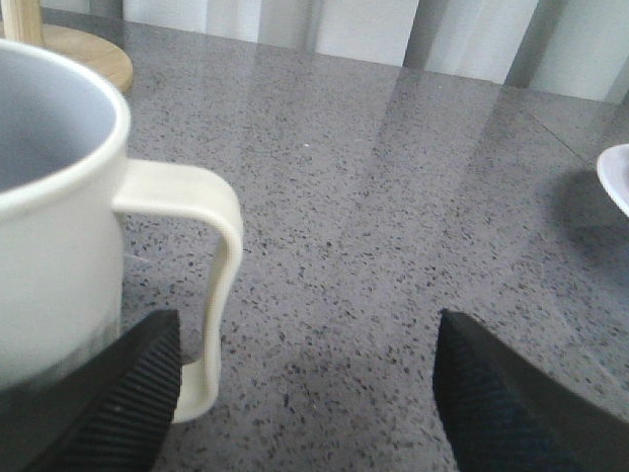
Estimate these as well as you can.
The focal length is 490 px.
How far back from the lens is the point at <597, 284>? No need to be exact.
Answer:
approx. 10 in
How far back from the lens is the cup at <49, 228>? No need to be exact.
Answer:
approx. 3 in
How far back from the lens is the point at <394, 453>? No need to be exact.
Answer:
approx. 6 in
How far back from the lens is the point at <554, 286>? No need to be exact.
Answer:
approx. 10 in
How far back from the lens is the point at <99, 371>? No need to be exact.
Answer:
approx. 3 in
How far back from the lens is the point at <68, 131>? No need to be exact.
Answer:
approx. 5 in
